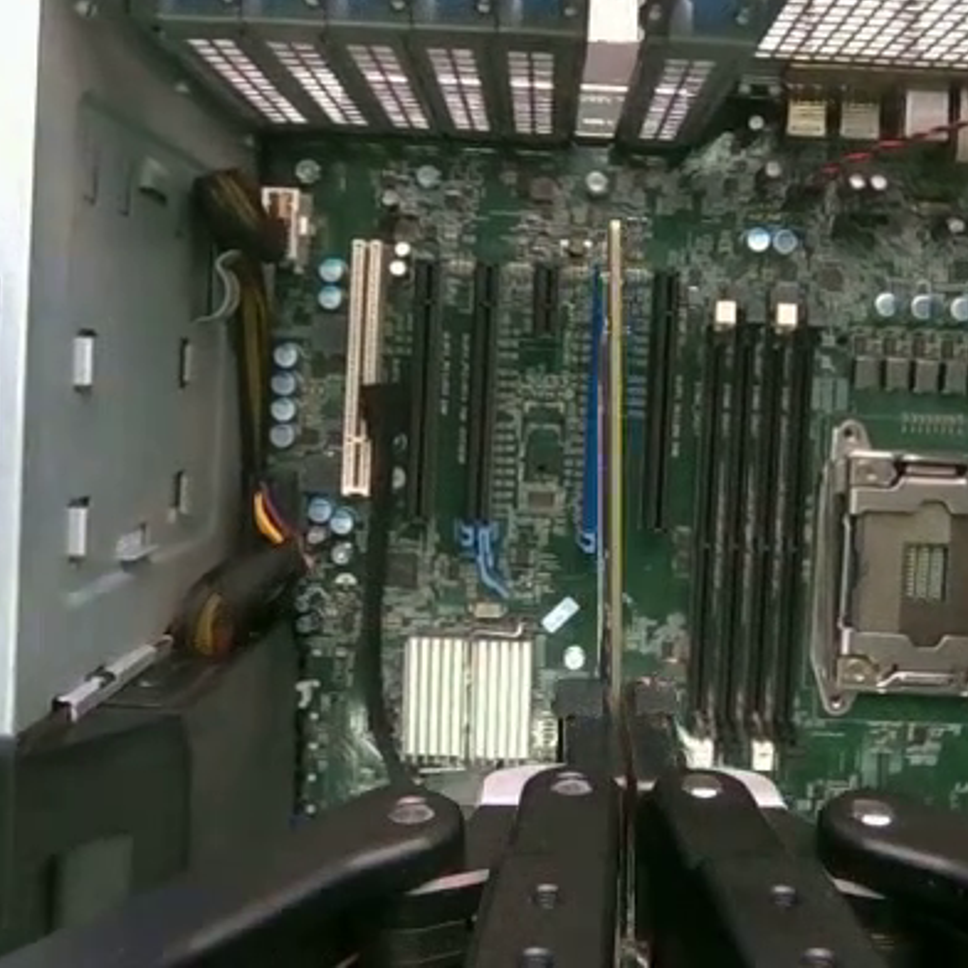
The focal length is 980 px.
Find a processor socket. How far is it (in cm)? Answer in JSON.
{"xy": [929, 534], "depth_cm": 33.6}
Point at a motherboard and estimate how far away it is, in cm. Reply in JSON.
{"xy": [907, 361], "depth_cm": 33.4}
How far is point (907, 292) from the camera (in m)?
0.338
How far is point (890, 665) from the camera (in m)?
0.337
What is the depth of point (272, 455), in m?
0.338
